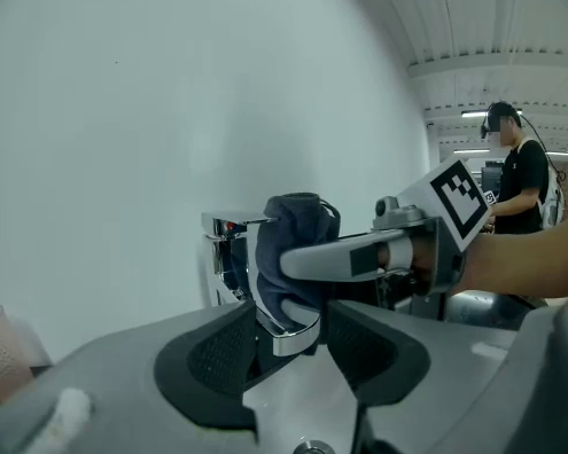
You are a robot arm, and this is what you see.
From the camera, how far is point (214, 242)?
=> 166 mm
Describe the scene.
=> A hand-held gripper presses a dark cloth against a chrome faucet on a pale sink, beside a plain white wall. Black gripper jaws fill the near foreground, and an arm reaches in from the right. In the background, a person in a black shirt with a headset stands under a white ceiling.
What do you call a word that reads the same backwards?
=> A palindrome
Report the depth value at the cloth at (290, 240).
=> 137 mm
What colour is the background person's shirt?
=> The shirt is black.
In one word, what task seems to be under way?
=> Cleaning
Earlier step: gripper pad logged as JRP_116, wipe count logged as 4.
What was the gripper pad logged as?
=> JRP_116
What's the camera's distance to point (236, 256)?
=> 177 mm
